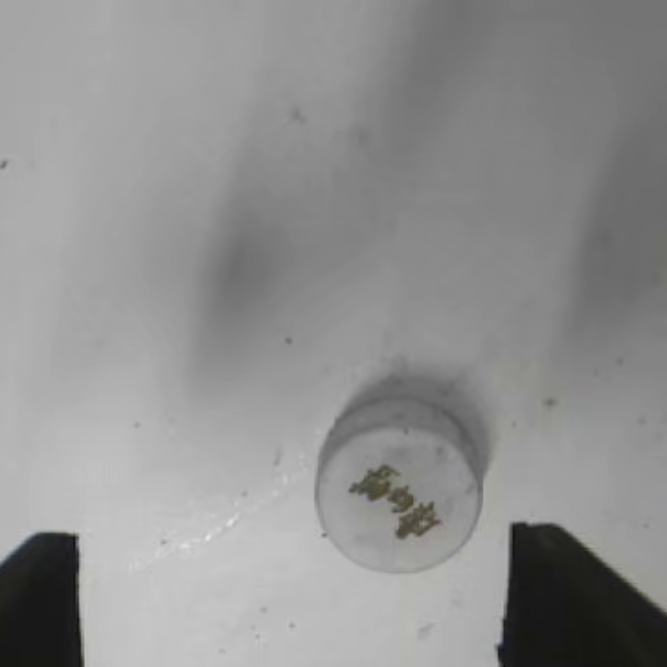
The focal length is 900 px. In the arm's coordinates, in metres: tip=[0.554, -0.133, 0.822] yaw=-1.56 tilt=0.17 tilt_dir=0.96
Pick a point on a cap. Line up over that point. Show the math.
Cap: at (399, 487)
Going straight down, the gripper lands at: (319, 491)
Gap right in the picture ≈ 0.013 m
Gap up in the picture ≈ 0.002 m
Picture right, in the arm's axes = (cos(yaw), sin(yaw)) = (cos(-1.56), sin(-1.56)) = (0.011, -1.000)
Picture up, in the arm's axes = (-sin(yaw), cos(yaw)) = (1.000, 0.011)
Move = gap right × picture right + gap up × picture up = 0.013 × (0.011, -1.000) + 0.002 × (1.000, 0.011) = (0.002, -0.013) m
Goal = tip + move = (0.554, -0.133) + (0.002, -0.013) = (0.556, -0.146) m
Length of the move = √(0.002² + (-0.013)²) = 0.013 m
Lined up before the move (within 0.02 m)? 0.013 < 0.02, so yes
